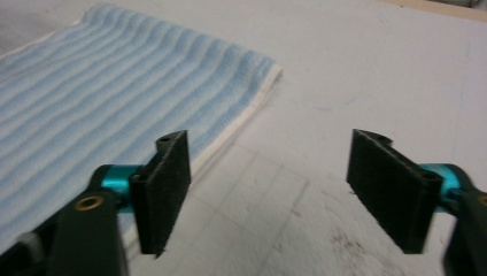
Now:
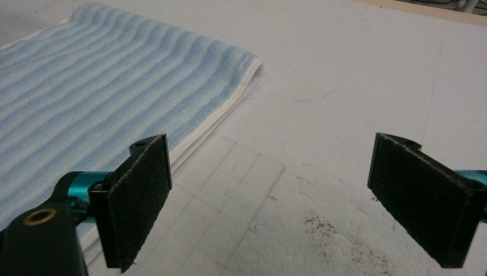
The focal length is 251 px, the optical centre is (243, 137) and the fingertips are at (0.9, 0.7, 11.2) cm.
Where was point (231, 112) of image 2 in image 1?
[250, 120]
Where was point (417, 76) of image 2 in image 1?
[444, 82]
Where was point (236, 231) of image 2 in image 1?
[260, 250]
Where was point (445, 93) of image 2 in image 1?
[474, 100]
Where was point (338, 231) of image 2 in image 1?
[367, 251]
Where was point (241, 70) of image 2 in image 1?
[260, 76]
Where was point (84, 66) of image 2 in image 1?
[98, 70]
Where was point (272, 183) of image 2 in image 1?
[296, 198]
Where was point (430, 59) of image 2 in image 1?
[456, 63]
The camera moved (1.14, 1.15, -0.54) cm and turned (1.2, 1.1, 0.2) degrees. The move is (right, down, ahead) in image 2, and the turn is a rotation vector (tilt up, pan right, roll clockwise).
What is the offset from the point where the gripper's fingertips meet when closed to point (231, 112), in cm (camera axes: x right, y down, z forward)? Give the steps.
Same point in image 1: (250, 120)
Lens distortion: small
Without the rotation = (250, 120) rotated by (-1.2, -1.1, -0.2) degrees = (245, 125)
Parallax in x = 245 - 231 = 14 px
Pixels from centre = 245 - 243 = 2 px
Depth = (focal length · move right - pixels from centre · move ahead) / parallax = (251 · 1.14 - 2 · (-0.54)) / 14 = (286.14 - (-1.08)) / 14 = 287.22 / 14 = 20.5 cm
Right of the camera = (x - centre x) · depth / focal length = (231 - 243) · 20.5 / 251 = -1.0 cm
Down from the camera = (y - centre y) · depth / focal length = (112 - 137) · 20.5 / 251 = -2.0 cm
From the fingertips = (right, down, depth) - fingertips = (-1.0, -2.0, 20.5) - (0.9, 0.7, 11.2) = (-1.9, -2.7, 9.3) cm
Would the fingertips close on that exact spot? no
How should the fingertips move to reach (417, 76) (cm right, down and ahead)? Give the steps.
Same point in image 1: (444, 82)
Lens distortion: small
Without the rotation = (444, 82) rotated by (-1.2, -1.1, -0.2) degrees = (435, 88)
Parallax in x = 435 - 417 = 18 px
Pixels from centre = 435 - 243 = 192 px
Depth = (focal length · move right - pixels from centre · move ahead) / parallax = (251 · 1.14 - 192 · (-0.54)) / 18 = (286.14 - (-103.68)) / 18 = 389.82 / 18 = 21.7 cm
Right of the camera ≈ 15.3 cm
Down from the camera ≈ -5.4 cm
From the fingertips = (right, down, depth) - fingertips = (15.3, -5.4, 21.7) - (0.9, 0.7, 11.2) = (14.4, -6.1, 10.5) cm
Would the fingertips close on that exact spot? no
